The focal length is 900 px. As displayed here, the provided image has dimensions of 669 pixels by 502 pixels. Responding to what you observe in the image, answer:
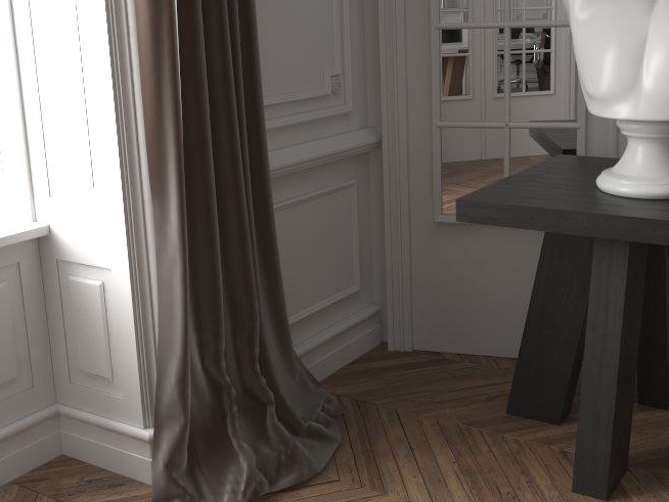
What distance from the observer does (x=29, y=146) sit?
2.49 metres

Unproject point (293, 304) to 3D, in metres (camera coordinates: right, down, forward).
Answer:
(-0.13, 0.17, 2.98)

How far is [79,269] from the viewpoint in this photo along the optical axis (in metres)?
2.49

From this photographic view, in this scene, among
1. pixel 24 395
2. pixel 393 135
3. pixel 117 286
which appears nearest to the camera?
pixel 117 286

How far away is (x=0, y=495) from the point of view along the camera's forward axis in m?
2.51

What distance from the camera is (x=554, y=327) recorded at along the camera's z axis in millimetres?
2640

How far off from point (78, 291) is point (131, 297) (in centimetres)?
20

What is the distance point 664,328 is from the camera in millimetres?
2652

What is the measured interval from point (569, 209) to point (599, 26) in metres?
0.50

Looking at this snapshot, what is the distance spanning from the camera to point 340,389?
3.05m

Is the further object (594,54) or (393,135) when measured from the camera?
(393,135)

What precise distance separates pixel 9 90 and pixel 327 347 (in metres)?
1.33

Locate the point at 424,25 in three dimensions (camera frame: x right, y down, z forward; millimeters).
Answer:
(303, -765, 3011)

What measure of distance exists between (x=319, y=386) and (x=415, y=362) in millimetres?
497

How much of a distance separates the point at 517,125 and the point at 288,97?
774 mm

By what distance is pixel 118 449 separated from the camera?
101 inches

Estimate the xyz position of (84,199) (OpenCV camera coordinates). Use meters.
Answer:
(-0.66, -0.14, 2.41)

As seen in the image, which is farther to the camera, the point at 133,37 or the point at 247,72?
the point at 247,72

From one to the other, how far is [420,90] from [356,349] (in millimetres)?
954

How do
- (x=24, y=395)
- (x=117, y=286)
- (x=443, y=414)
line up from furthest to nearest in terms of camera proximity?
1. (x=443, y=414)
2. (x=24, y=395)
3. (x=117, y=286)

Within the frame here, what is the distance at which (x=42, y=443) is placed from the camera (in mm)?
2644

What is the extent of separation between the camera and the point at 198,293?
241cm

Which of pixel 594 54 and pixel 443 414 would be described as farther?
pixel 443 414
